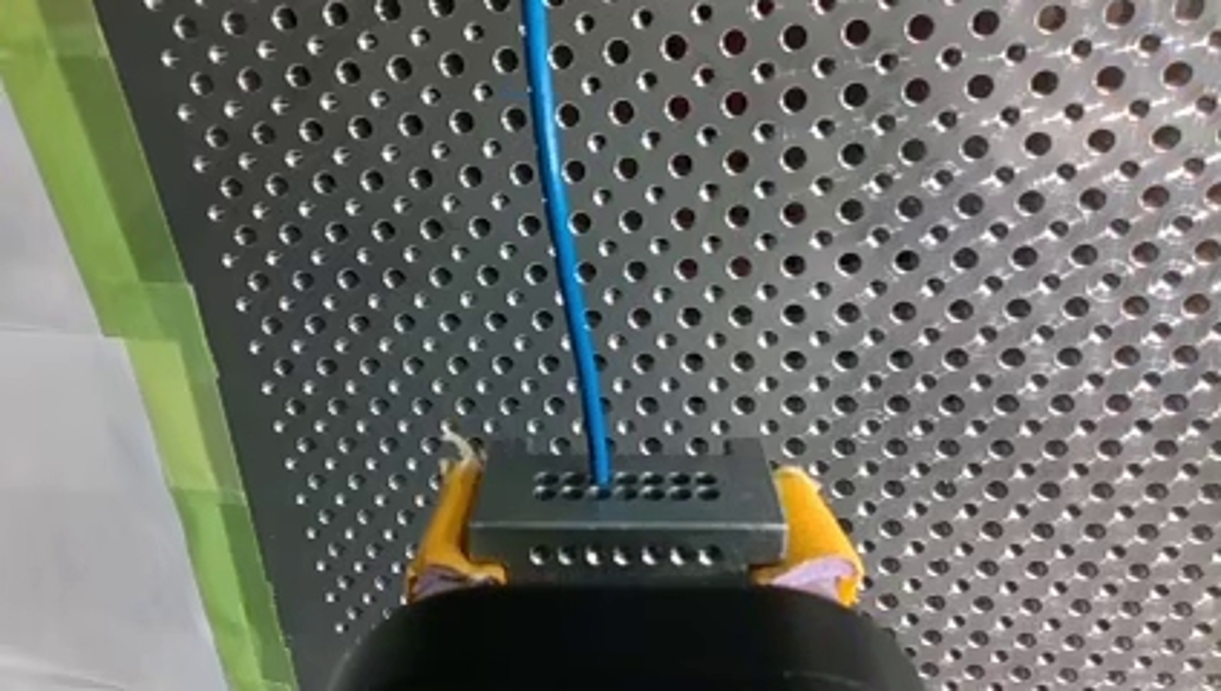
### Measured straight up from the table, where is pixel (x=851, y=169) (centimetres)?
around 0.0cm

